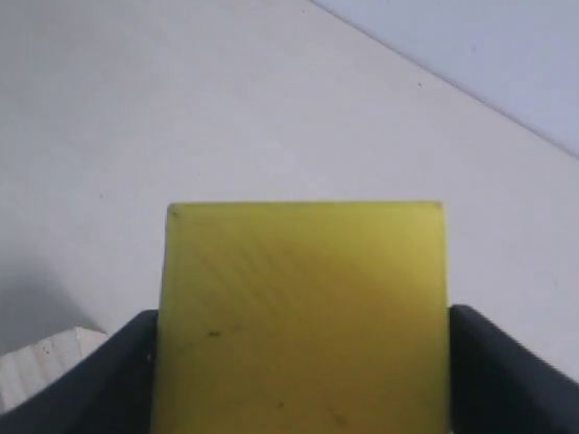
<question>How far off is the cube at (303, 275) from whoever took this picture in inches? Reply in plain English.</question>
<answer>4.1 inches or so.</answer>
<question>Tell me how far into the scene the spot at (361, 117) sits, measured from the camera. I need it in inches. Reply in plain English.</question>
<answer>15.3 inches or so.</answer>
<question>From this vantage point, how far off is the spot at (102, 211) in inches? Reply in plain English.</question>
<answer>It's about 15.0 inches away.</answer>
